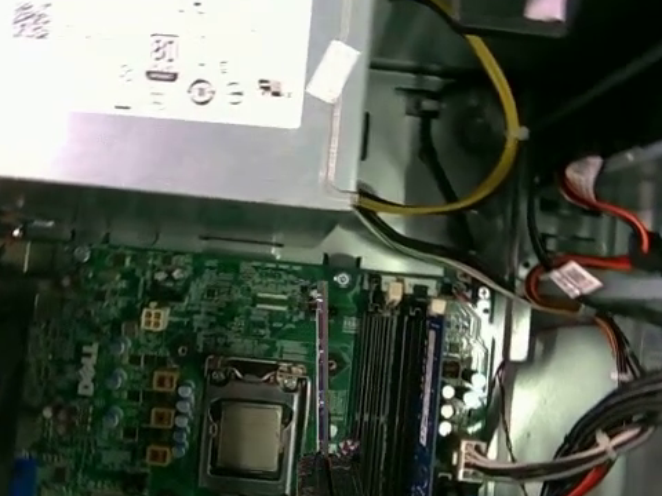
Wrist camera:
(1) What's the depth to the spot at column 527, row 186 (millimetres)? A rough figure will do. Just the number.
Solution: 295
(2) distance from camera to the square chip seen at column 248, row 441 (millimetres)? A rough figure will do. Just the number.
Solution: 264
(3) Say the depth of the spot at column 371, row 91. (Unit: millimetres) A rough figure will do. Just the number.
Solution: 299
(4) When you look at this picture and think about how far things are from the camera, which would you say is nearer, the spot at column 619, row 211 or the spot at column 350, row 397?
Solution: spot at column 619, row 211
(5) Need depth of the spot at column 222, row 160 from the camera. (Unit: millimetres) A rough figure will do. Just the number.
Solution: 136
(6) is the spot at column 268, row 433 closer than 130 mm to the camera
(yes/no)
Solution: no
